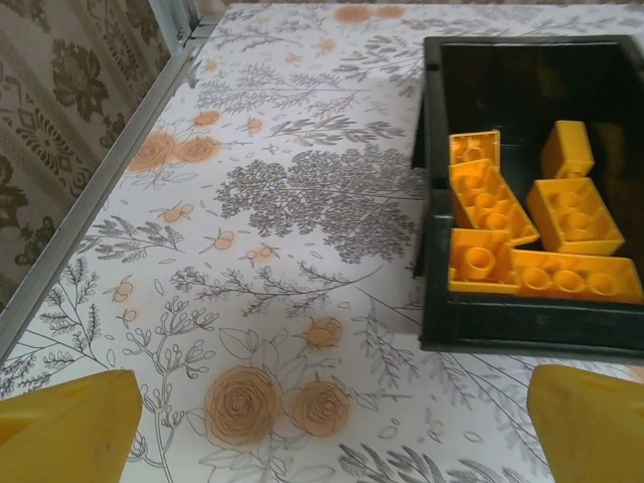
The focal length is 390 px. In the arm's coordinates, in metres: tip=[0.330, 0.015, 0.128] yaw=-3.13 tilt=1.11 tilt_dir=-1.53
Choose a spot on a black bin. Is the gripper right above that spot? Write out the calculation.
Black bin: at (486, 85)
Where the gripper would land: (346, 461)
Offset right in the image ≈ 0.099 m
Offset up in the image ≈ 0.202 m
Image right, in the arm's axes = (cos(yaw), sin(yaw)) = (cos(-3.13), sin(-3.13)) = (-1.000, -0.012)
Image up, in the arm's axes = (-sin(yaw), cos(yaw)) = (0.012, -1.000)
Move = offset right × image right + offset up × image up = 0.099 × (-1.000, -0.012) + 0.202 × (0.012, -1.000) = (-0.097, -0.203) m
New position = tip + move = (0.330, 0.015) + (-0.097, -0.203) = (0.233, -0.188) m
Length of the move = √((-0.097)² + (-0.203)²) = 0.225 m
Lined up (within 0.02 m)? 0.225 ≥ 0.02, so no
